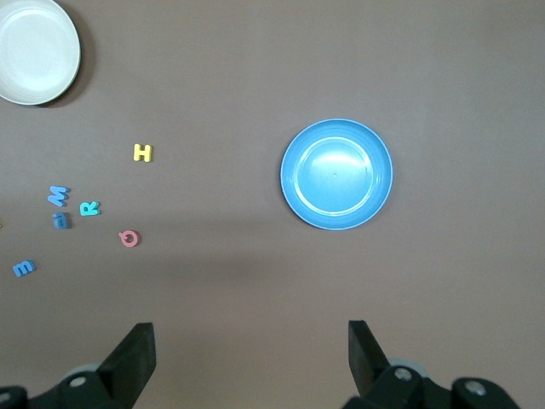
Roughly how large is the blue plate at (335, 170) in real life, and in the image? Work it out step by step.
Actual size: about 19.7 cm
Edge pixels: (336, 118), (336, 229)
Apparent size = 229 - 118 = 111 px
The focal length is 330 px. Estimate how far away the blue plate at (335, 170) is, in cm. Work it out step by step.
Distance = focal length * actual size / apparent size = 330 * 19.7 / 111 = 58.6 cm
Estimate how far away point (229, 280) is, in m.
0.637
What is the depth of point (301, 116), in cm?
60.2
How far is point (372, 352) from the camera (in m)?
0.119
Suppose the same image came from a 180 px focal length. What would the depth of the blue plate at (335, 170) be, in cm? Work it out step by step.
Distance = focal length * actual size / apparent size = 180 * 19.7 / 111 = 31.9 cm
